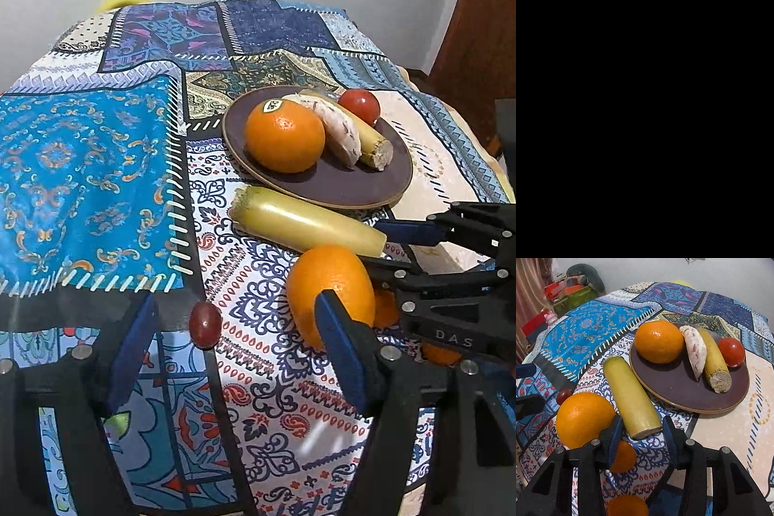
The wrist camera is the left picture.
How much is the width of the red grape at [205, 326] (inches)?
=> ~0.8 inches
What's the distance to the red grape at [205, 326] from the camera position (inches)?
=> ~6.3 inches
